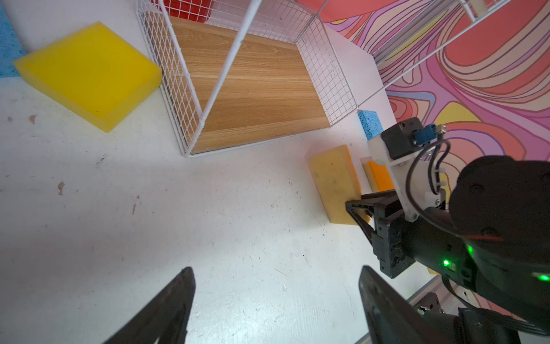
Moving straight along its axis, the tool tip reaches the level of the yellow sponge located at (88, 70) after 142 millimetres.
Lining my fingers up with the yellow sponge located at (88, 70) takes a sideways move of 176 millimetres to the left.
